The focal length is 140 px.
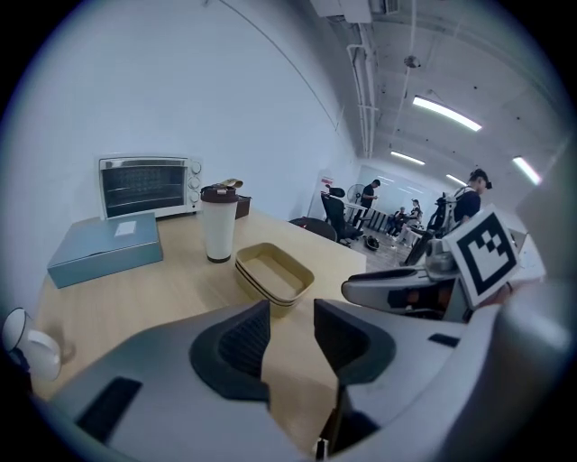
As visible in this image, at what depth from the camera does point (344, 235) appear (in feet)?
6.521

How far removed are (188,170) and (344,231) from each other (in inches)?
77.53

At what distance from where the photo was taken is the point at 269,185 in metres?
1.366

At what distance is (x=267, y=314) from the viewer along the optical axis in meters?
0.096

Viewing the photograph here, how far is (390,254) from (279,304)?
3.701 metres

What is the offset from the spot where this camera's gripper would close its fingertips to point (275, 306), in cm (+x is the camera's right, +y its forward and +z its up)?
(-3.4, 11.3, -8.0)

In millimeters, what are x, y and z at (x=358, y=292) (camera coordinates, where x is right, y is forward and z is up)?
(81, 143, -73)

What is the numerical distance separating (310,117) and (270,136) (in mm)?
841

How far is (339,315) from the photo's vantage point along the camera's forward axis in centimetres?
7.1

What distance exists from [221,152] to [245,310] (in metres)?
1.029

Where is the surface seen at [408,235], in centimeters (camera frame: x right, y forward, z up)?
(393.3, 365.8, -15.0)

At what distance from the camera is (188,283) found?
0.248 metres

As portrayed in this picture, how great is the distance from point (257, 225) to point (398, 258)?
3.527 meters

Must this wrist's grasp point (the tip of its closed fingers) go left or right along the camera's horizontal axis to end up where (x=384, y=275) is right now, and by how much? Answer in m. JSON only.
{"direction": "right", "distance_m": 0.124}

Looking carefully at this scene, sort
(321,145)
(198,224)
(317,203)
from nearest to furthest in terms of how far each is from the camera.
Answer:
1. (198,224)
2. (321,145)
3. (317,203)

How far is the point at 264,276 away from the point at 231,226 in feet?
0.493

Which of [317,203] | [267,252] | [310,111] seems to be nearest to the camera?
[267,252]

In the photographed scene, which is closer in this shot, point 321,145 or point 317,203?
point 321,145

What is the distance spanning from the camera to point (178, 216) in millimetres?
517

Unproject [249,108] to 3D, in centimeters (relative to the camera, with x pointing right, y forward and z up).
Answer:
(-30.6, 79.4, 92.6)

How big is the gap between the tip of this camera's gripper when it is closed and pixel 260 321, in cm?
4.0

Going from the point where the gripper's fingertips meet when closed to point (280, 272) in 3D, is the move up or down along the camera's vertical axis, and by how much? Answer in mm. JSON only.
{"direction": "down", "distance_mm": 47}

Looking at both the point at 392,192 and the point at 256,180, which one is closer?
the point at 256,180

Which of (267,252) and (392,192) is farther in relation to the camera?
(392,192)

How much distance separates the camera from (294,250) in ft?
1.645

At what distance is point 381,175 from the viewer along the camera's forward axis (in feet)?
13.771

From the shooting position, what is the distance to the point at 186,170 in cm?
44.9
